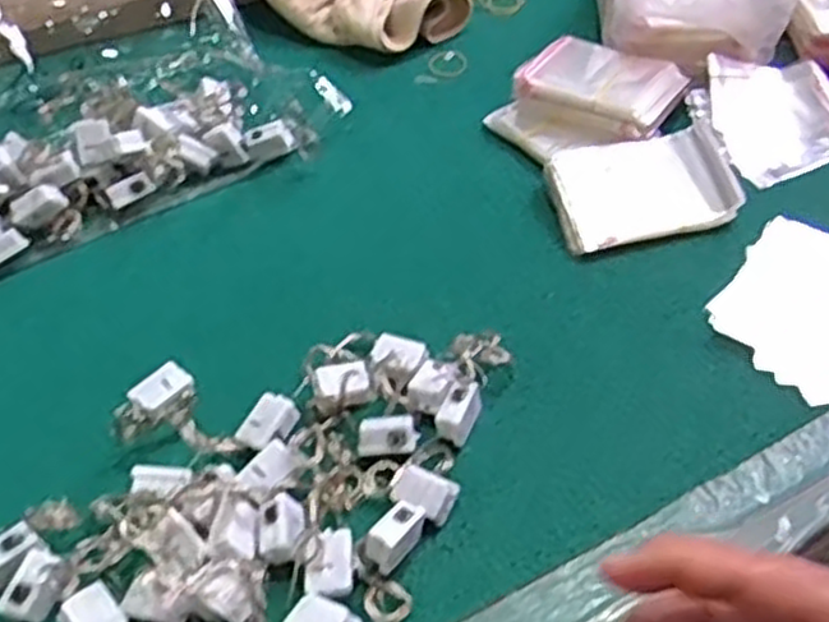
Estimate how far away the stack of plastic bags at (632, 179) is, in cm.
56.1
